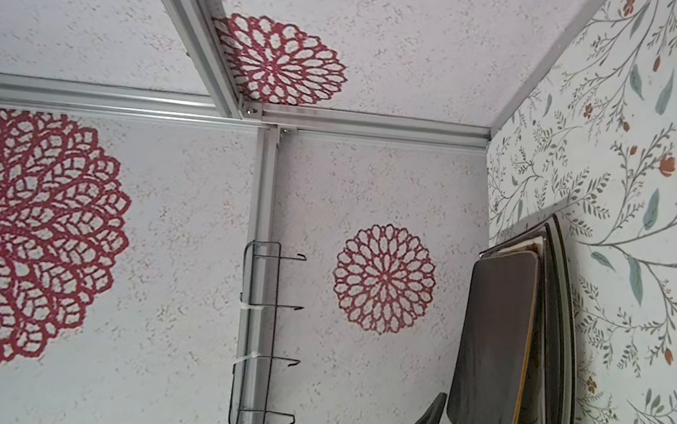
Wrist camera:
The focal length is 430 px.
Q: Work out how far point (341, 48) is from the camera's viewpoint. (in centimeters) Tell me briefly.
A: Looking through the camera, point (341, 48) is about 58.6cm away.
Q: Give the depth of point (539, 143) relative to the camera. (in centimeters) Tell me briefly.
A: The z-distance from the camera to point (539, 143) is 49.5cm.
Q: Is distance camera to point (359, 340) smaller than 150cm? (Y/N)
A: Y
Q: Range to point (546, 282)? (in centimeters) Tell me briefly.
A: Looking through the camera, point (546, 282) is about 38.3cm away.
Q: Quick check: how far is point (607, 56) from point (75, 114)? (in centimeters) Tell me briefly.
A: The direct distance between point (607, 56) and point (75, 114) works out to 75.2cm.
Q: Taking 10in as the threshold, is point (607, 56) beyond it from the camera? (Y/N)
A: Y
